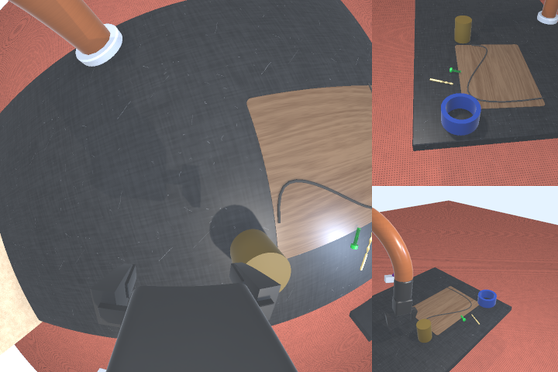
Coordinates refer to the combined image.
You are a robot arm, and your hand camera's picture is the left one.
Along the camera's viewing axis, the point at column 179, row 125 is 24.6cm out.
The estimated distance from the cylinder near column 261, row 255 to the point at column 22, row 122 is 49.7cm.
The estimated depth of the cylinder near column 261, row 255 from the camera is 16.7cm.
The z-distance from the camera to the bolt near column 354, row 243 is 21.5cm.
The point at column 232, row 10 is at a depth of 21.8cm.
From the lens, the point at column 200, row 80 is about 23.7cm away.
The 3D distance between the point at column 303, row 345 and the bolt near column 354, row 243 comes to 152.8cm.
